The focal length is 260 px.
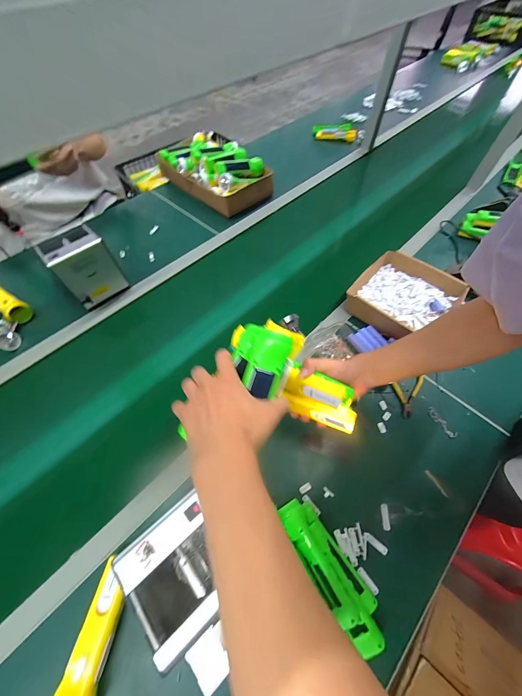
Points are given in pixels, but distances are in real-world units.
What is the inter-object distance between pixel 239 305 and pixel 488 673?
1310mm

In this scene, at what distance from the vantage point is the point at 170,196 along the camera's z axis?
0.96 metres

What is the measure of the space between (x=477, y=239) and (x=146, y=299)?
1014mm

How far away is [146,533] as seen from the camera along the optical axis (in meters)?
0.33

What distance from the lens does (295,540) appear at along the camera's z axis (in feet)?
1.34

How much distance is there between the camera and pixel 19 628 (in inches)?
15.26

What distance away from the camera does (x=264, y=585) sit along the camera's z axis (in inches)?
5.67

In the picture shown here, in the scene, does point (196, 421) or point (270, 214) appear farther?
point (270, 214)

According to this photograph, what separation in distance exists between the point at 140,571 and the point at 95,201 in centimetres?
118.7

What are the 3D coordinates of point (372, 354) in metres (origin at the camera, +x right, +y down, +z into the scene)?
(0.178, 0.011, 0.417)

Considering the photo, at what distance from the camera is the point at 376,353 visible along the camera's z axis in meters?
0.41

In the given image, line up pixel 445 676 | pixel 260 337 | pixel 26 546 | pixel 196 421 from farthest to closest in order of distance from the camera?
pixel 445 676, pixel 26 546, pixel 260 337, pixel 196 421

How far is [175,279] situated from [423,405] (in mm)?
730

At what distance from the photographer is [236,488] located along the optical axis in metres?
0.20

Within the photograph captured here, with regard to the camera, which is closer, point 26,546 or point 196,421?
point 196,421

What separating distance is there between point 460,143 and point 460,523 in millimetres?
2416

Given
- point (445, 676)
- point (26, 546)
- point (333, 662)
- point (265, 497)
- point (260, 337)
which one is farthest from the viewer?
point (445, 676)

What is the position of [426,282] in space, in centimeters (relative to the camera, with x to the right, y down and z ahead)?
(43.8, -17.4, 69.3)

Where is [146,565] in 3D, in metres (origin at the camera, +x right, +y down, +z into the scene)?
(-0.134, 0.255, 0.307)

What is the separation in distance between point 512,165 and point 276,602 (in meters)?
1.62

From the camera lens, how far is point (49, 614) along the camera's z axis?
392mm

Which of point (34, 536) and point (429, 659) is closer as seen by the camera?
point (34, 536)

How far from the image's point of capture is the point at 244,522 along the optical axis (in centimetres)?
17.5
